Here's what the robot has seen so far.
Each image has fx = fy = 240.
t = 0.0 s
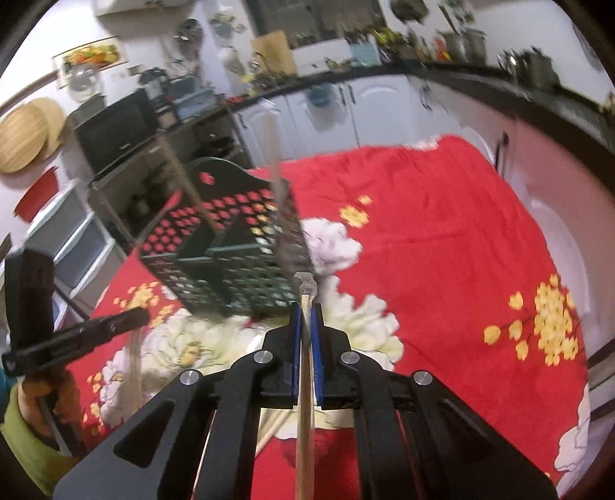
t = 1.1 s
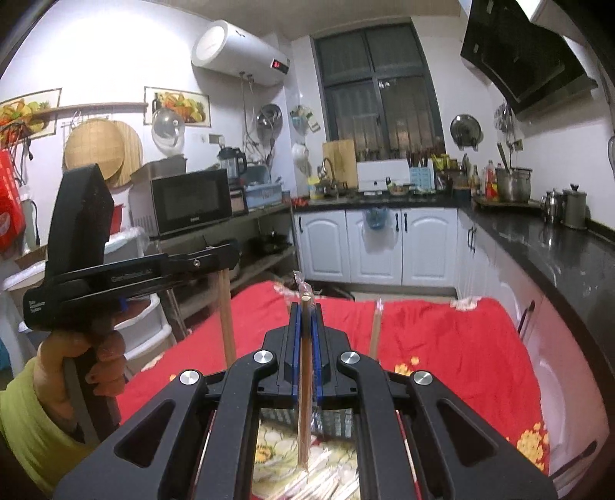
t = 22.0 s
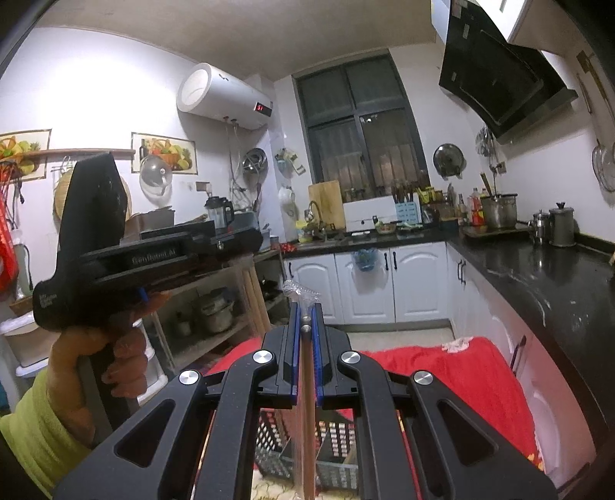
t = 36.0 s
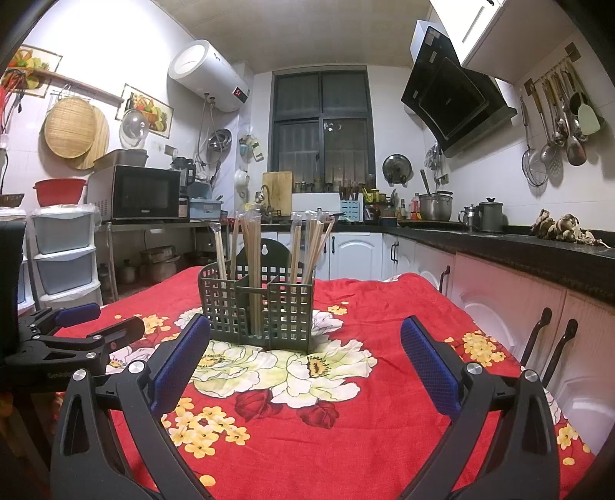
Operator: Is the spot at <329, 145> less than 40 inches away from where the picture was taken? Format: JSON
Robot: {"answer": false}
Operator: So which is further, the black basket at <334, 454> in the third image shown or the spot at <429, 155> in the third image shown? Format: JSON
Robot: {"answer": "spot at <429, 155> in the third image shown"}
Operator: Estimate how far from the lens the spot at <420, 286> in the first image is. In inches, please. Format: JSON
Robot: {"answer_in": 8.6}
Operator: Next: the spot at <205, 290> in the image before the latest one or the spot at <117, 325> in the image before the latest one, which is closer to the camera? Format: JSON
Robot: {"answer": "spot at <117, 325> in the image before the latest one"}
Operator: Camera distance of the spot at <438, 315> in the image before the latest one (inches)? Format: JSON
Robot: {"answer_in": 60.4}
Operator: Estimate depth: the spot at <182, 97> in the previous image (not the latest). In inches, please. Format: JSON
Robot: {"answer_in": 53.5}
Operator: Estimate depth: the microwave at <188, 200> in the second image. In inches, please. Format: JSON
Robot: {"answer_in": 39.2}
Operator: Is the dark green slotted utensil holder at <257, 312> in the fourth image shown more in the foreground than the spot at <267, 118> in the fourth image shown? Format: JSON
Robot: {"answer": true}
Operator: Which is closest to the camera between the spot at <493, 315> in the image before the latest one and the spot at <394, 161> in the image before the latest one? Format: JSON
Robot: {"answer": "spot at <493, 315> in the image before the latest one"}
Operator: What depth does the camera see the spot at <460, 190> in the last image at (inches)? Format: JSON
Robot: {"answer_in": 55.8}
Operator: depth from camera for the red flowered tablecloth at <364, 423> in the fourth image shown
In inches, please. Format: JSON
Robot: {"answer_in": 7.1}
